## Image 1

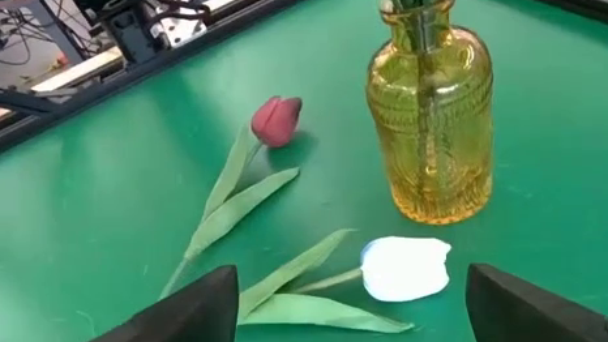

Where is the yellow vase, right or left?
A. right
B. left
A

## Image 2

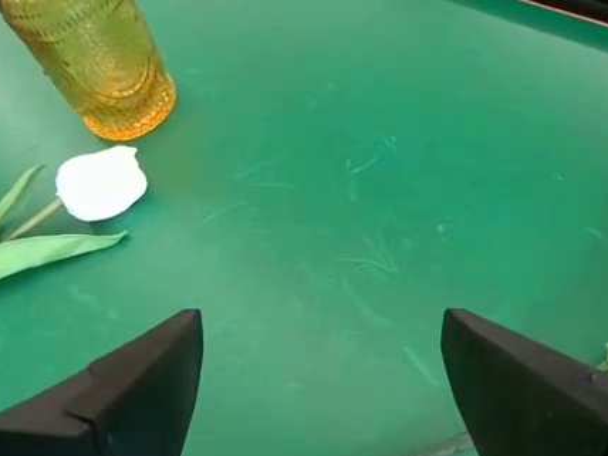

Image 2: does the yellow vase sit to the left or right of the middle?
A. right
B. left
B

